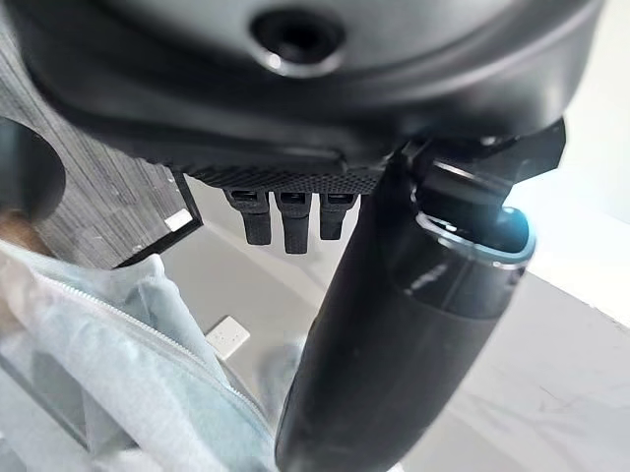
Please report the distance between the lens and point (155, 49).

Somewhere near 4.4 centimeters.

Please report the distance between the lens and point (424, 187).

Somewhere near 6.8 centimeters.

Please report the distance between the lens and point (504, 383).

Somewhere near 54.0 centimeters.

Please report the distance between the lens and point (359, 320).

Somewhere near 7.8 centimeters.

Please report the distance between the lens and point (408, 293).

Somewhere near 7.0 centimeters.

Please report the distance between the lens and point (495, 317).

Somewhere near 7.2 centimeters.

